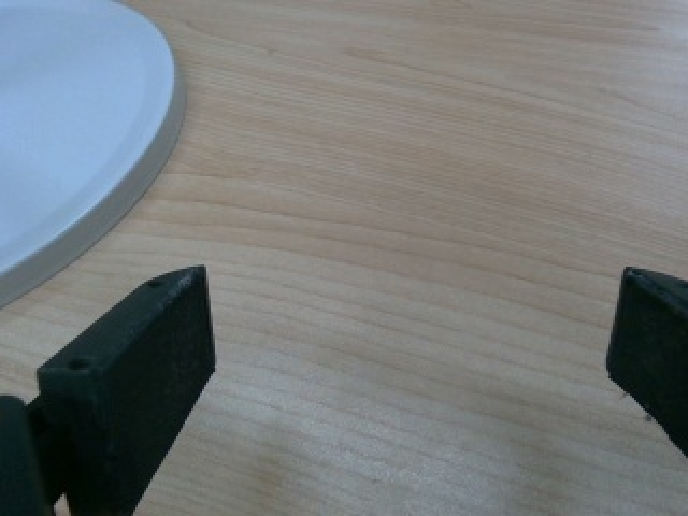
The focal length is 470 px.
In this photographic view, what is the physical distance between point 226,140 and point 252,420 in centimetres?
11.6

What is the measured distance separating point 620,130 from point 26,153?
0.759ft

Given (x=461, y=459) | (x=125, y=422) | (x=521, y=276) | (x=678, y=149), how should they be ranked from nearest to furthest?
(x=125, y=422) < (x=461, y=459) < (x=521, y=276) < (x=678, y=149)

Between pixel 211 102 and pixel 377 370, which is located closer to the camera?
pixel 377 370

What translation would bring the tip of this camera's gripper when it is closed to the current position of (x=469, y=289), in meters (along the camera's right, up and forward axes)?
(0.025, -0.003, 0.033)

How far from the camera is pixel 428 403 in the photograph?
12.6cm

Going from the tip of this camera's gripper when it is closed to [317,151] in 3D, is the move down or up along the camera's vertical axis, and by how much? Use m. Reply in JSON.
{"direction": "up", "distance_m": 0.049}

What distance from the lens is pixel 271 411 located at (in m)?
0.129

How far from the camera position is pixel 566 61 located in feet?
0.685

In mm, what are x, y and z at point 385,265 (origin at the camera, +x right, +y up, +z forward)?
(14, -2, 153)

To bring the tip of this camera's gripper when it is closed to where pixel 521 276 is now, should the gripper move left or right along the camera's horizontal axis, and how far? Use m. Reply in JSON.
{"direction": "right", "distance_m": 0.042}

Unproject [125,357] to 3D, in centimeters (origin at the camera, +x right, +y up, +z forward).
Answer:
(-3.0, -1.4, 6.6)

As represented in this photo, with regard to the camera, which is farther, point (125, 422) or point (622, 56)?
point (622, 56)

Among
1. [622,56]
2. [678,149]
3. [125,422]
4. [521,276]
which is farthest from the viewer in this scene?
[622,56]

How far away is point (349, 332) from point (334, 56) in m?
0.144

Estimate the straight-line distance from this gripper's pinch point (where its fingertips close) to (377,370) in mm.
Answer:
33

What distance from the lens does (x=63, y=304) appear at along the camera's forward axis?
155 mm

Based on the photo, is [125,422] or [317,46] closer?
[125,422]

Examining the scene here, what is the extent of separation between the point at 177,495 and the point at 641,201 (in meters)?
0.172

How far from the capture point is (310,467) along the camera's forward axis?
0.120 meters

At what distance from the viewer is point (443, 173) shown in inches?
6.87

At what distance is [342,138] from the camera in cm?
19.0

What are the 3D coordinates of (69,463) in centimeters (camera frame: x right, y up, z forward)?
(-3.6, -2.7, 6.2)

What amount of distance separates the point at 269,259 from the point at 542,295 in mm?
89

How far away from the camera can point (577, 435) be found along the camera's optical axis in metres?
0.118

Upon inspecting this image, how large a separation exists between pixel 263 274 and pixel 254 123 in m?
0.077

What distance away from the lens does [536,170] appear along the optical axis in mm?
172
